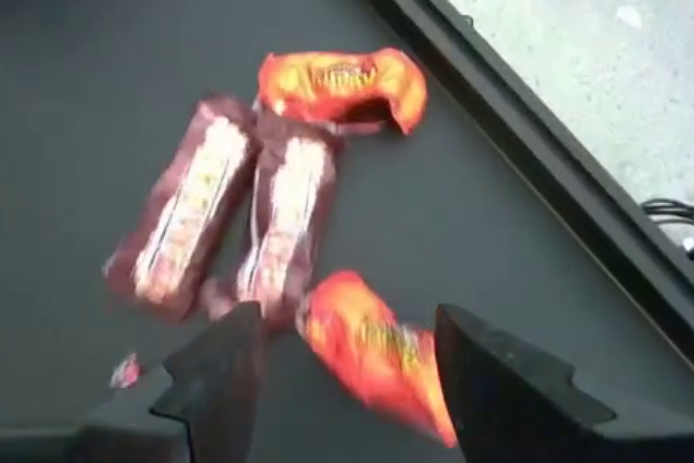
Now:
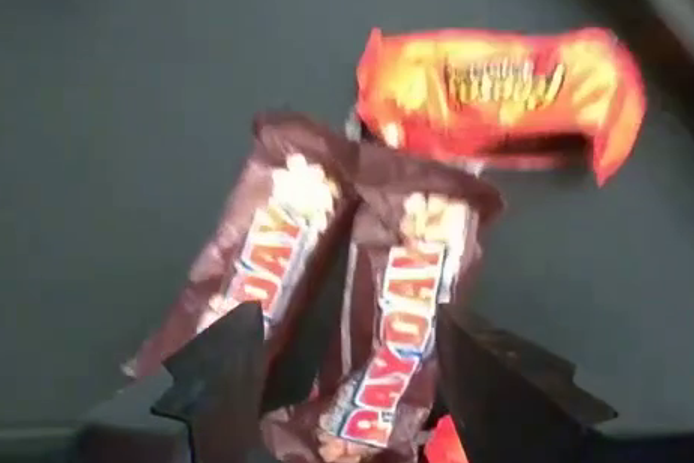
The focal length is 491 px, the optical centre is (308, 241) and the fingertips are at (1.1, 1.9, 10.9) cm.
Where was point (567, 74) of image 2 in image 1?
[377, 70]
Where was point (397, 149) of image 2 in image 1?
[282, 115]
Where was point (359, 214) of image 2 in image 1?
[261, 153]
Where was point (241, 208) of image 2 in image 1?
[187, 148]
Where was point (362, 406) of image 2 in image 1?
[263, 263]
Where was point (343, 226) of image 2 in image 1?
[251, 162]
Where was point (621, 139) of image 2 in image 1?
[410, 104]
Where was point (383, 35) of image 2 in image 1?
[274, 55]
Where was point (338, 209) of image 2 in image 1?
[248, 150]
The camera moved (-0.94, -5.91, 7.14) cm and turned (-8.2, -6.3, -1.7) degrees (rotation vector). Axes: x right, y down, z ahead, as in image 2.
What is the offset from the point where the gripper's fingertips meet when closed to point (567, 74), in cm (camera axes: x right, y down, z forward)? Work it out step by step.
In image 1: (377, 70)
Lens distortion: small
Corrected for the turn = (377, 70) rotated by (8.2, 6.3, 1.7) degrees = (446, -16)
Parallax in x = 446 − 567 = -121 px
Pixels from centre = 446 − 308 = 138 px
Depth = (focal length × move right − pixels from centre × move ahead) / parallax = (491 × (-0.94) − 138 × 7.14) / (-121) = (-461.54 − 985.32) / (-121) = -1446.86 / (-121) = 12.0 cm
Right of the camera = (x − centre x) × depth / focal length = (567 − 308) × 12.0 / 491 = 6.3 cm
Down from the camera = (y − centre y) × depth / focal length = (74 − 241) × 12.0 / 491 = -4.1 cm
Offset = (right, down, depth) − fingertips = (6.3, -4.1, 12.0) − (1.1, 1.9, 10.9) = (5.2, -6.0, 1.1) cm
If I closed now, would that point be between the fingertips? no
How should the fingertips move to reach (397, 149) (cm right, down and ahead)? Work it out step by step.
In image 1: (282, 115)
Lens distortion: small
Corrected for the turn = (282, 115) rotated by (8.2, 6.3, 1.7) degrees = (341, 37)
Parallax in y = 37 − 149 = -112 px
Pixels from centre = 37 − 241 = -204 px
Depth = (focal length × move down − pixels from centre × move ahead) / parallax = (491 × (-5.91) − (-204) × 7.14) / (-112) = (-2901.81 − (-1456.56)) / (-112) = -1445.25 / (-112) = 12.9 cm
Right of the camera = (x − centre x) × depth / focal length = (397 − 308) × 12.9 / 491 = 2.3 cm
Down from the camera = (y − centre y) × depth / focal length = (149 − 241) × 12.9 / 491 = -2.4 cm
Offset = (right, down, depth) − fingertips = (2.3, -2.4, 12.9) − (1.1, 1.9, 10.9) = (1.2, -4.3, 2.0) cm
If I closed now, would that point be between the fingertips? no
